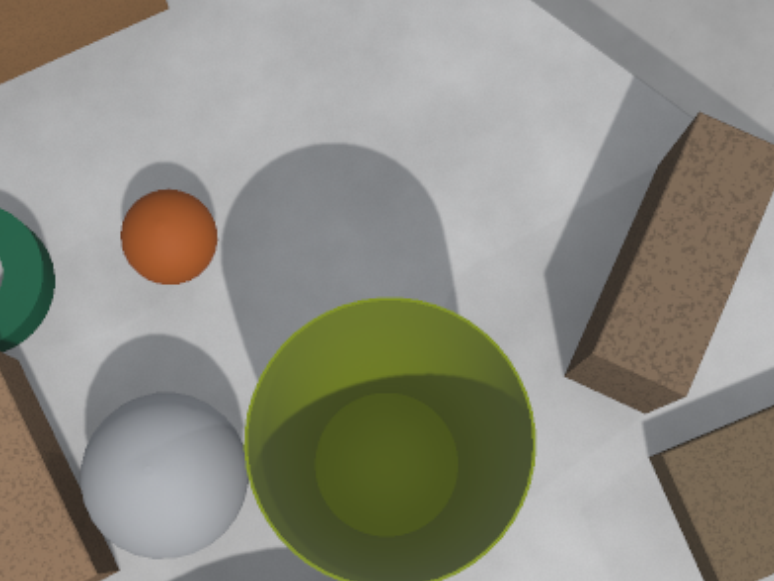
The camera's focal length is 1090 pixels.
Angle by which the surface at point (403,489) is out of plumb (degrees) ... 90
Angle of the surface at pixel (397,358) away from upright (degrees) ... 9
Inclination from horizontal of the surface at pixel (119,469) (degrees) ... 21
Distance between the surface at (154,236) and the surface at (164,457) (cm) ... 10
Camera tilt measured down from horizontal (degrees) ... 78
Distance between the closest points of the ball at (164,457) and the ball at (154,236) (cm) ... 5
